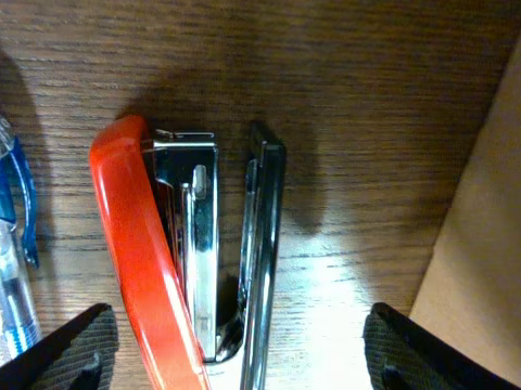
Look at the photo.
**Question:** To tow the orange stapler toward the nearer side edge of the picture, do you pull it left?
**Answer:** Yes.

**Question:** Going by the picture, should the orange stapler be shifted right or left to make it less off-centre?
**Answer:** Right.

